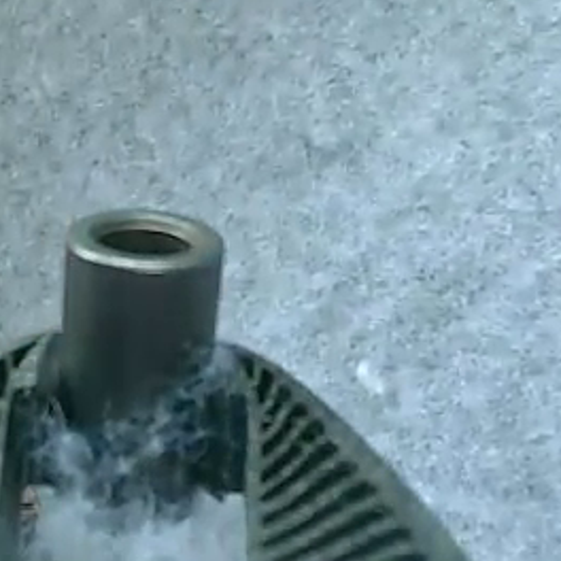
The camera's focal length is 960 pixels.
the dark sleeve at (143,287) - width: 1.8 centimeters
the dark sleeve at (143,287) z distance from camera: 10.7 centimeters
